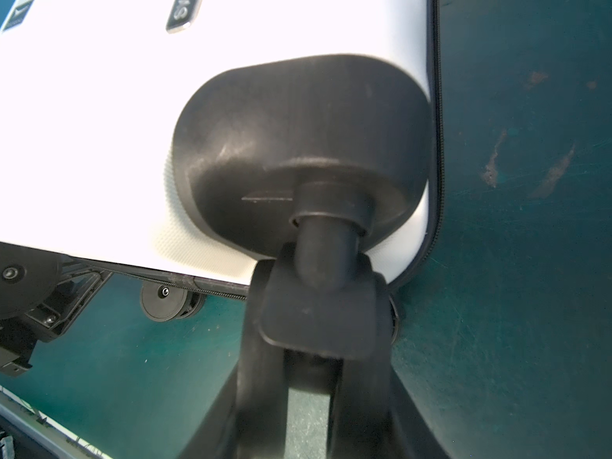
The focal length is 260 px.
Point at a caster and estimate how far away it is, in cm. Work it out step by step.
Position in the image: (167, 303)
Edges: (140, 299), (198, 310)
Apparent size = √((198 - 140)² + (310 - 299)²) = 59 px
True size ≈ 6.3 cm
Depth = focal length · true size / apparent size = 260 · 6.3 / 59 = 27.8 cm
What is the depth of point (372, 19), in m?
0.082
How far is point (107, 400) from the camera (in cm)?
32.7
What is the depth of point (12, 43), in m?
0.161
